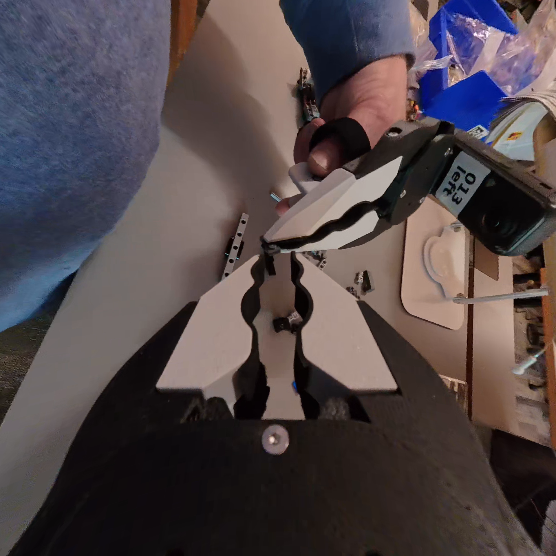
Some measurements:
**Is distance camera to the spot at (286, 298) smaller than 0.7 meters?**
Yes.

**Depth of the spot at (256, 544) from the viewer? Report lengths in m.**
0.037 meters.

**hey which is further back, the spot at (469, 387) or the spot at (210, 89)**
The spot at (469, 387).

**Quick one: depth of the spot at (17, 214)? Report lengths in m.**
0.105 meters.

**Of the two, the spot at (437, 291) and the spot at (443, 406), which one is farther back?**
The spot at (437, 291).

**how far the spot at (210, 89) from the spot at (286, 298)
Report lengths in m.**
0.265 meters.

